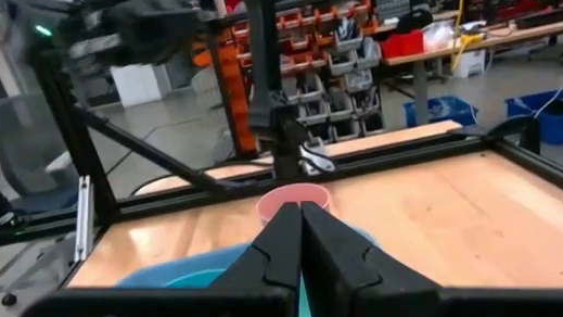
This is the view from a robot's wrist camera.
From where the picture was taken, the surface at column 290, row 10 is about 208.2 centimeters away.
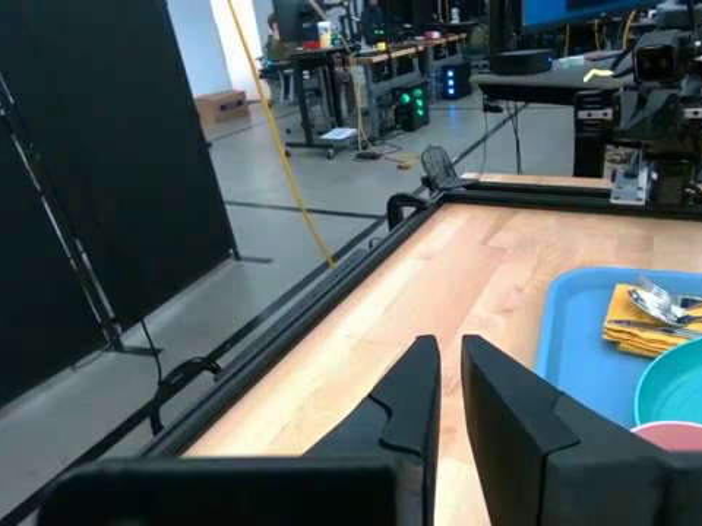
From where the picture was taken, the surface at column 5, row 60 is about 180.7 centimeters away.
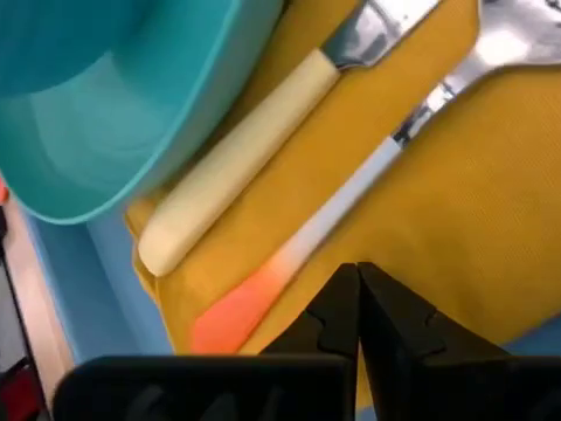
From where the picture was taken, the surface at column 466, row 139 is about 8.9 centimeters away.
